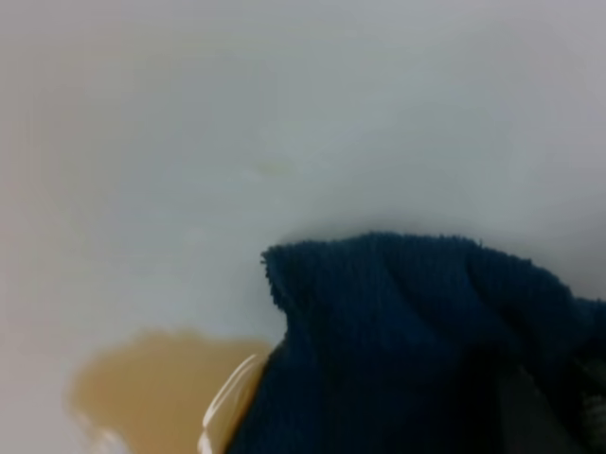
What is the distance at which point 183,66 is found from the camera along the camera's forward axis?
0.484ft

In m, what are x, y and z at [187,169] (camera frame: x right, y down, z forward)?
(-0.027, -0.015, 0.143)

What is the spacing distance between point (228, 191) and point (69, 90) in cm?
4.7

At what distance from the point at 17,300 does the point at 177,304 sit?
0.04 meters

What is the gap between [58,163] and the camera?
0.472 ft

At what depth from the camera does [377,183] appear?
0.14 m

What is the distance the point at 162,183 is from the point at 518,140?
90 mm

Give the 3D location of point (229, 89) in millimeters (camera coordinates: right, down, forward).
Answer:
(-17, -36, 146)

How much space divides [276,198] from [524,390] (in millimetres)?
72

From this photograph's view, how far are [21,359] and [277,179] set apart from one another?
0.07 metres

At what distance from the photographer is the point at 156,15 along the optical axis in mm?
150

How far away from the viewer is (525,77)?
0.485 feet

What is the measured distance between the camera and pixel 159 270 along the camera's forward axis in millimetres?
142

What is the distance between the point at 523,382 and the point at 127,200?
0.10m

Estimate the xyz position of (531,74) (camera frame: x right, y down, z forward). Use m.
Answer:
(0.059, -0.040, 0.148)

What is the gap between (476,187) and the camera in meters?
0.14

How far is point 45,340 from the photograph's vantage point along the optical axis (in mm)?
139

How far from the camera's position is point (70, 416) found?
0.14 metres
